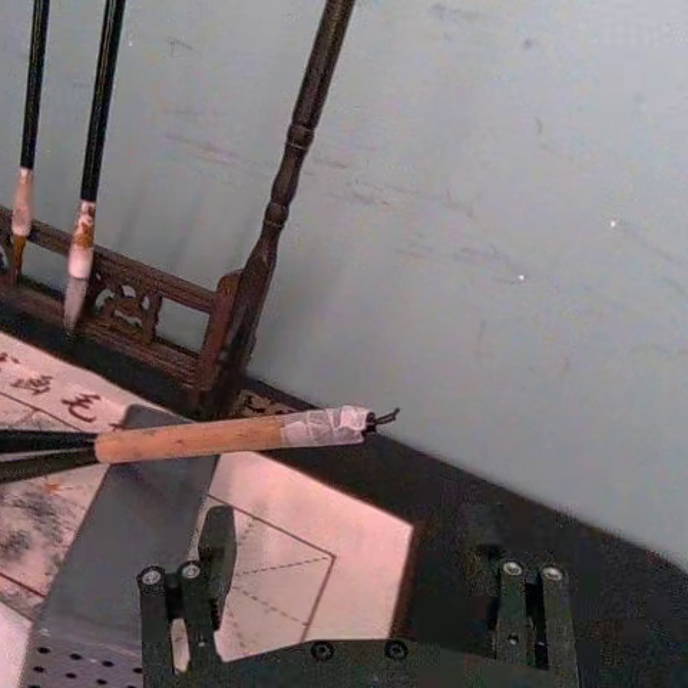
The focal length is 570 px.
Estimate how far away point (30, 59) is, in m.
0.28
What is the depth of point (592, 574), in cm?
37.5
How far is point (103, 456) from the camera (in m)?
0.23
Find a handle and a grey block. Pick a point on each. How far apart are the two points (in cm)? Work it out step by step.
Handle: pixel (330, 426), depth: about 21.6 cm
Grey block: pixel (142, 516), depth: about 22.7 cm
Gap across the image: about 8.5 cm
Depth gap = 22.7 - 21.6 = 1.1 cm
Total distance = sqrt(gap across the image^2 + depth gap^2) = sqrt(8.5^2 + 1.1^2) = 8.6 cm
